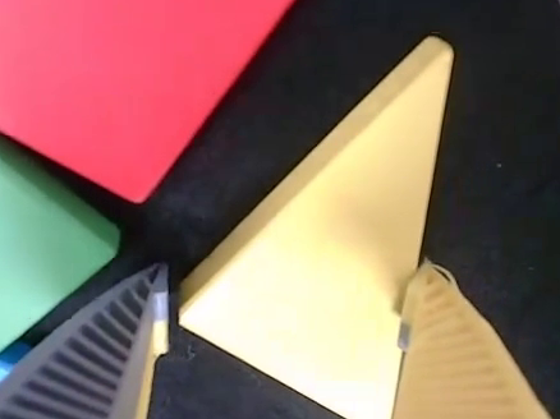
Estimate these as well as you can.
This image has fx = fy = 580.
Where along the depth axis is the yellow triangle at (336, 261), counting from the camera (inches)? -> The camera is 4.7 in from the yellow triangle at (336, 261).
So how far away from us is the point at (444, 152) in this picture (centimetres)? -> Looks like 11.5 cm.
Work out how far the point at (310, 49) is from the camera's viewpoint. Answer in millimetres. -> I'd say 101 mm.
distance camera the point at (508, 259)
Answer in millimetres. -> Close to 131 mm.
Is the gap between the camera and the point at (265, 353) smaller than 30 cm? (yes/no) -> Yes.
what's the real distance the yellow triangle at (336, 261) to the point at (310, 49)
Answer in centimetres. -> My estimate is 4.3 cm.
